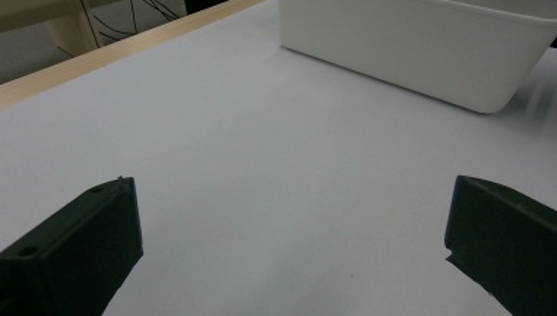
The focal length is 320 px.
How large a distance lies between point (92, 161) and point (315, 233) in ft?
0.624

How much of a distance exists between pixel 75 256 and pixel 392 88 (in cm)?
35.9

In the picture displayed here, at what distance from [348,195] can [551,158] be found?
0.630 feet

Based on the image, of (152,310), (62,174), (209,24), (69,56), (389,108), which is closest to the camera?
(152,310)

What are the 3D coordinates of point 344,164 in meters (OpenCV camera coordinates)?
(0.055, 0.006, 0.270)

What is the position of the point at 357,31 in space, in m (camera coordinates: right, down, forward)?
(0.084, -0.135, 0.343)

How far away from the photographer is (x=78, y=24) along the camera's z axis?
60.80 inches

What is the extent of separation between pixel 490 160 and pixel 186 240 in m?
0.262

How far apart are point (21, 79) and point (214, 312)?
1.298 feet

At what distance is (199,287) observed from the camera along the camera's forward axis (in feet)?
0.610

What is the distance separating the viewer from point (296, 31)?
1.272ft

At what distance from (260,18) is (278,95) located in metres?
0.229

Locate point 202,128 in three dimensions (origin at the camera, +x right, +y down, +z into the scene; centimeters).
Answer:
(-7.2, -2.8, 29.7)

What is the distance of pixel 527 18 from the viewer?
0.259 m

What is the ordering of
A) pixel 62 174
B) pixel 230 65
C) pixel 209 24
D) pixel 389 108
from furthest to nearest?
pixel 209 24 > pixel 230 65 > pixel 389 108 > pixel 62 174

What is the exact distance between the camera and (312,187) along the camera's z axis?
24.9 centimetres

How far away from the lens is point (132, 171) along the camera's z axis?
252 millimetres

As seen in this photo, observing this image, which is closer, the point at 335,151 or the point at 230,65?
the point at 335,151

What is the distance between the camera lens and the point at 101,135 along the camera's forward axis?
0.930ft

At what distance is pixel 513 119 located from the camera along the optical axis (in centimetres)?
32.7

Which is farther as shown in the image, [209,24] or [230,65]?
[209,24]

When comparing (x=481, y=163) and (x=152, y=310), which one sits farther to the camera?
(x=481, y=163)

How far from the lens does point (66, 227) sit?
2.39 inches
